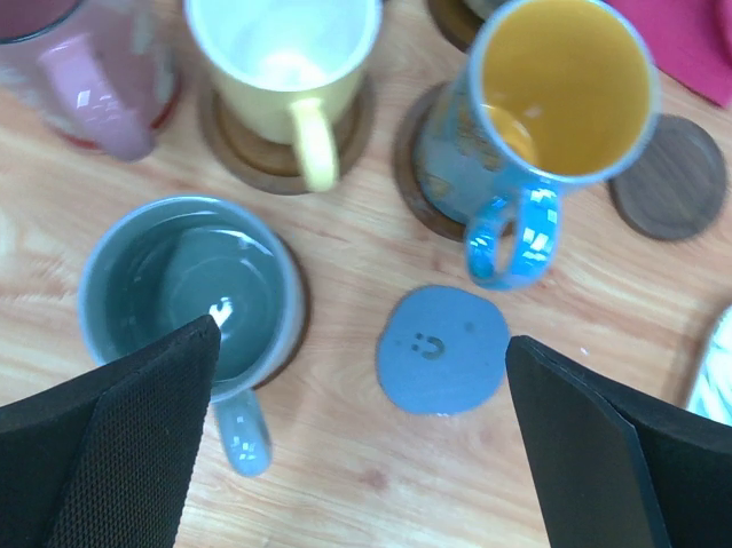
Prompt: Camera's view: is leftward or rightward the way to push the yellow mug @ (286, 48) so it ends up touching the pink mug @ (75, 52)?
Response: leftward

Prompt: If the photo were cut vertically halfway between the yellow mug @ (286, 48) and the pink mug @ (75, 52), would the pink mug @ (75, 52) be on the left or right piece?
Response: left

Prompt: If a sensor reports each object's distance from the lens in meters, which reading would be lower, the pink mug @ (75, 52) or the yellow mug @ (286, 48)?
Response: the pink mug

